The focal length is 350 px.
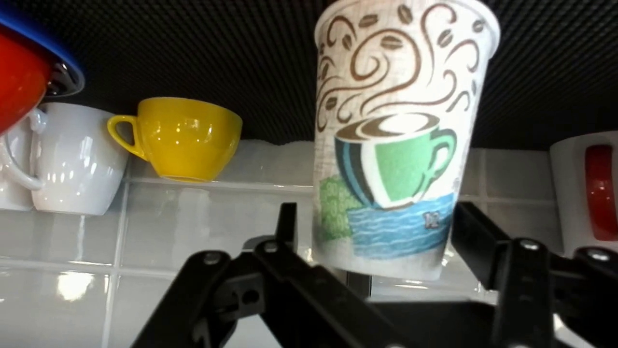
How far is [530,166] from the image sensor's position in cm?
37.3

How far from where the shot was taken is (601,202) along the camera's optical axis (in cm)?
27.9

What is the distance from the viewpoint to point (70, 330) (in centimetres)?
40.1

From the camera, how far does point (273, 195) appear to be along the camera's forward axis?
40.1 cm

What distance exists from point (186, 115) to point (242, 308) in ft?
0.73

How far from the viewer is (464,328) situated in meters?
0.09

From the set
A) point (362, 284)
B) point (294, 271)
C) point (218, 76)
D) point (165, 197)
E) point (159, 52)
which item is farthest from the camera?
point (165, 197)

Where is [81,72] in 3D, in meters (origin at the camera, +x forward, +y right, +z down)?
(0.200, -0.130, -0.059)

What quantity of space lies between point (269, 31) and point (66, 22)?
0.353 ft

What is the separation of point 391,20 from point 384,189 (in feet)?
0.19

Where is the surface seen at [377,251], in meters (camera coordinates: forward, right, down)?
(0.133, 0.025, 0.028)

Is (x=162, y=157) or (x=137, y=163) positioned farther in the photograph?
(x=137, y=163)

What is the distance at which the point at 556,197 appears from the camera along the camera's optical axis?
36.5 cm

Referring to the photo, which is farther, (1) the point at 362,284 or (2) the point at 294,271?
(1) the point at 362,284

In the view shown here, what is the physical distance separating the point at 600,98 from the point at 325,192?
0.21m

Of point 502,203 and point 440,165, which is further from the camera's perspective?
point 502,203

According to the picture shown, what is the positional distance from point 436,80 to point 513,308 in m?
0.08

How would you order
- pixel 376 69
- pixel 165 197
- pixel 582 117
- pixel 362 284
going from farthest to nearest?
pixel 165 197, pixel 362 284, pixel 582 117, pixel 376 69

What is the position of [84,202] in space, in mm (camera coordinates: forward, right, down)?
(344, -220, 25)

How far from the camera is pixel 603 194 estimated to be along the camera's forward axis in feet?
0.91

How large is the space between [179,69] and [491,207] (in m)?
0.33

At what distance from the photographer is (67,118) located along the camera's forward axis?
0.33 m

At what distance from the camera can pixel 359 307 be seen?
0.273 ft
